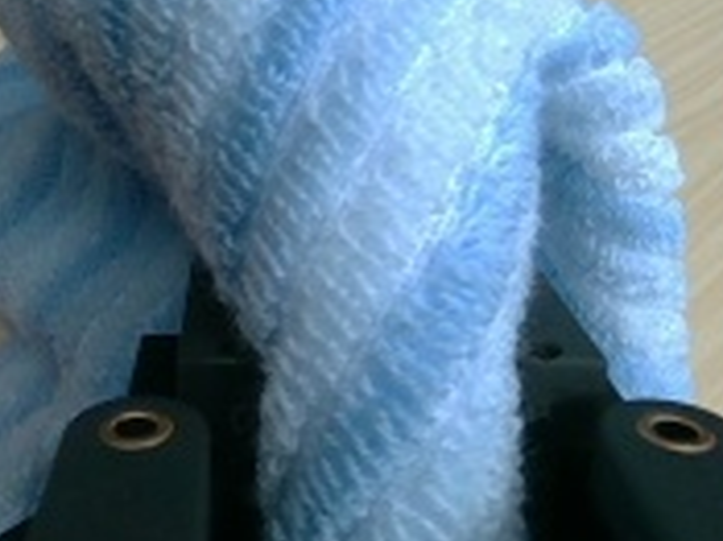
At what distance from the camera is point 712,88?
491 mm

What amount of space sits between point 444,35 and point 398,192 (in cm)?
1.6

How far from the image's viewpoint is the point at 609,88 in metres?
0.094

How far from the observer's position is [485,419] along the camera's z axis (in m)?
0.078

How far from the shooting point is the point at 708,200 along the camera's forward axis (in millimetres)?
452

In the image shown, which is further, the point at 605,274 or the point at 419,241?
the point at 605,274

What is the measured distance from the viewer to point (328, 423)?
0.077 meters

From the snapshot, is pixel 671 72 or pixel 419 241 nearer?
pixel 419 241

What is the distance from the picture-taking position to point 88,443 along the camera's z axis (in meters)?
0.070

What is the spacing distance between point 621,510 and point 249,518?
3.2cm

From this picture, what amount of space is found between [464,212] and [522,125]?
12mm

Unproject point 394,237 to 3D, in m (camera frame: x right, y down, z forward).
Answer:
(0.003, -0.003, 0.078)

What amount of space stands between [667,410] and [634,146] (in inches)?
1.20

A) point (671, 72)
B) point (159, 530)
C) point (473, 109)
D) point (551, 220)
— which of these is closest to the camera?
point (159, 530)

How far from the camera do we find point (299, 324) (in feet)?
0.258

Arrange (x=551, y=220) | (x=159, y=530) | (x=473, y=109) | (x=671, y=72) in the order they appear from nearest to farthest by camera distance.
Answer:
1. (x=159, y=530)
2. (x=473, y=109)
3. (x=551, y=220)
4. (x=671, y=72)

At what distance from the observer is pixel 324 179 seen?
0.079m

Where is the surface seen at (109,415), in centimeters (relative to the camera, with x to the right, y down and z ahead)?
(-2.1, 1.2, 7.4)

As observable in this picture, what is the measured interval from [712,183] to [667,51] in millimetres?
82

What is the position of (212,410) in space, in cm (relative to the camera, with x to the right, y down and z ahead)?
(-1.4, 1.3, 8.2)

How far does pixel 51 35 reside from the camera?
104 millimetres

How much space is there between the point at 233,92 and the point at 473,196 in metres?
0.024

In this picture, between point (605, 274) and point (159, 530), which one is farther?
point (605, 274)
